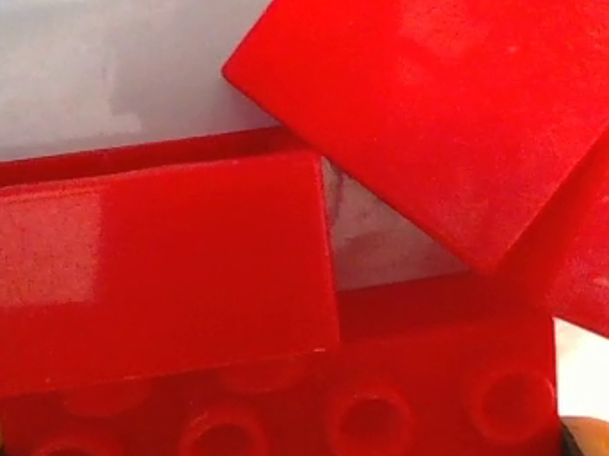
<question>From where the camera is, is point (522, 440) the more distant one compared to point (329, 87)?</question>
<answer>Yep.</answer>
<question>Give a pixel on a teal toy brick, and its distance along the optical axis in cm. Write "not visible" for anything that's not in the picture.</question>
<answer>not visible</answer>
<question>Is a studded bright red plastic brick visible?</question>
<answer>Yep.</answer>
